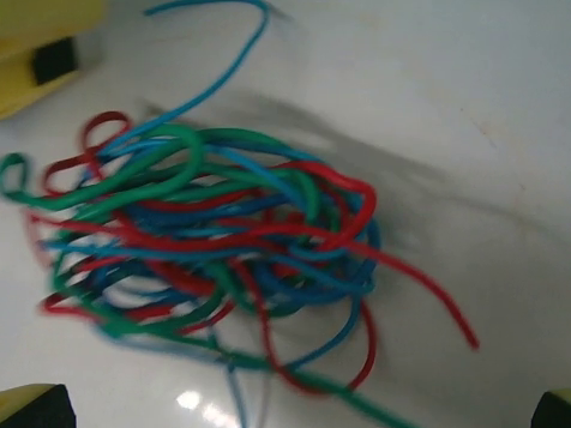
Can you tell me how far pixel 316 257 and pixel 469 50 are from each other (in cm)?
6.5

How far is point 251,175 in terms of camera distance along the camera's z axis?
0.117 m

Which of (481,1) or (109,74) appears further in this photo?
(109,74)

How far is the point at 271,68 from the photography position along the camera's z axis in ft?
0.465

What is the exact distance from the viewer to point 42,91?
6.11 inches

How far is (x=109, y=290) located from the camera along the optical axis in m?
0.151

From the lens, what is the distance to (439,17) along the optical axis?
0.124 metres

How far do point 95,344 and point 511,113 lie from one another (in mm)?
139

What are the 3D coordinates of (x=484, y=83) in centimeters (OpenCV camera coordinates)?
(4.9, -3.2, 11.7)

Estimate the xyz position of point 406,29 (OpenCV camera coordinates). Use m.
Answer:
(0.032, -0.049, 0.127)

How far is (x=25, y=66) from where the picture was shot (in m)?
0.150

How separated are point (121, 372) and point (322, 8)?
12.5cm

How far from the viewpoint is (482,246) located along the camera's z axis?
4.35 inches

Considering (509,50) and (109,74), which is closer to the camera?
(509,50)

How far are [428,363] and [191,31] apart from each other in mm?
124

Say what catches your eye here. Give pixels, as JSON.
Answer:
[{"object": "cables", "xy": [212, 236]}]

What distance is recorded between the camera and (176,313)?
13.5 centimetres

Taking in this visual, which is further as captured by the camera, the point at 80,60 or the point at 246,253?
the point at 80,60
